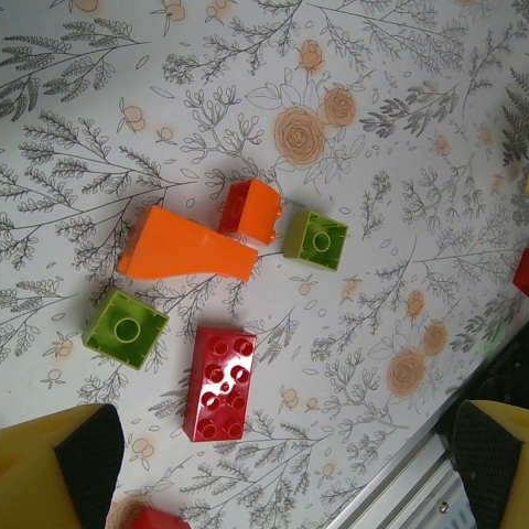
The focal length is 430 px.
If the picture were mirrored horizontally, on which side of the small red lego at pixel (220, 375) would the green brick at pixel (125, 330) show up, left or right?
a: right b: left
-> a
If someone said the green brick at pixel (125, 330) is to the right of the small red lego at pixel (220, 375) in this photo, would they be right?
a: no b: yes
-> a
